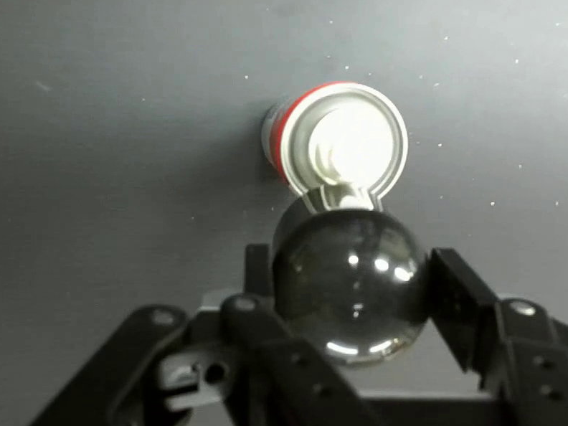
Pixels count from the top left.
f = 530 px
**From the camera, how far is the lid at <352, 290>, in centimetres?**
15.4 cm.

**From the camera, how far is the bottle at <300, 138>, in centimetres?**
19.9 cm.

**From the camera, how far is the surface at <153, 77>, in centimetres?**
33.4 cm.

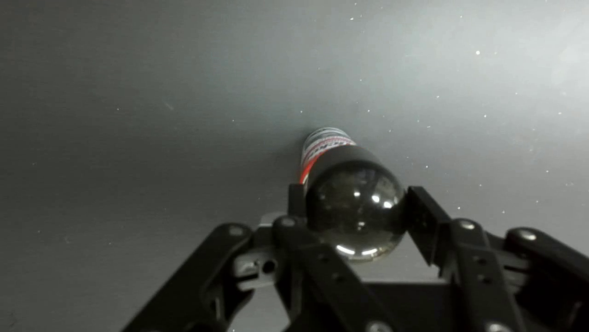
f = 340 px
**From the camera, how far is the surface at <556, 254>, in centimetres?**
10.6 cm.

**From the camera, how far is the lid at <356, 222>, in centimetres?**
15.2 cm.

**From the camera, how far is the surface at <8, 178>, in centimetres?**
35.3 cm.

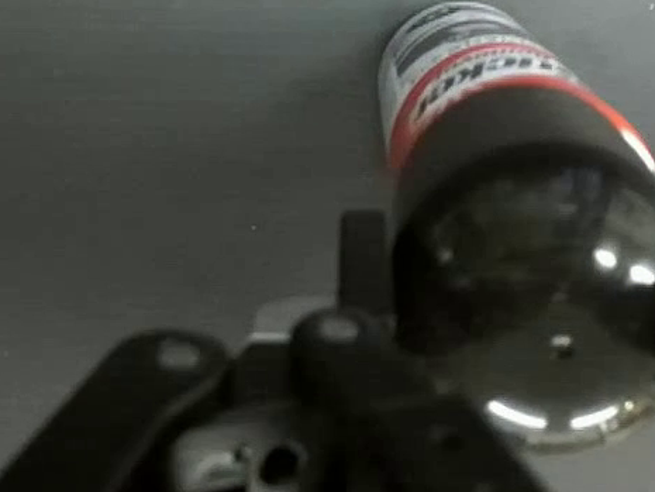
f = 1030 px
**From the camera, how far is the surface at <283, 188>, in centimetres?**
34.7 cm.

**From the camera, how far is the surface at <382, 14>, in centimetres?**
32.5 cm.

**From the camera, how far is the surface at <376, 303>, in centimetres?**
13.3 cm.

